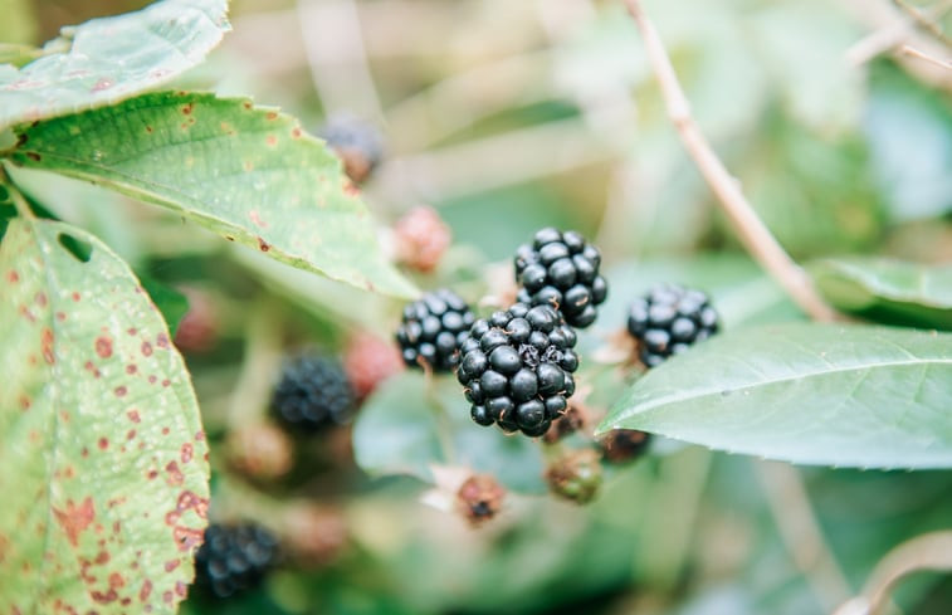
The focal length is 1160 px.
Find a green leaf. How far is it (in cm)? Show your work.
Pixel: (223, 179)
Edges: (23, 126), (411, 288)
Size in the image = √((411 − 23)² + (288 − 126)²) = 420 px
Actual size ≈ 6.6 cm
Depth = focal length × actual size ÷ size in the image = 1160 × 6.6 ÷ 420 = 18.2 cm
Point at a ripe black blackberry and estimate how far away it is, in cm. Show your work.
Pixel: (518, 369)
Edges: (503, 430), (536, 306)
Size in the image = √((536 − 503)² + (430 − 306)²) = 128 px
Actual size ≈ 1.9 cm
Depth = focal length × actual size ÷ size in the image = 1160 × 1.9 ÷ 128 = 17.2 cm
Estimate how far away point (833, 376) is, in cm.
17.7
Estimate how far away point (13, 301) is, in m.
0.174
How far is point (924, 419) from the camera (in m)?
0.167
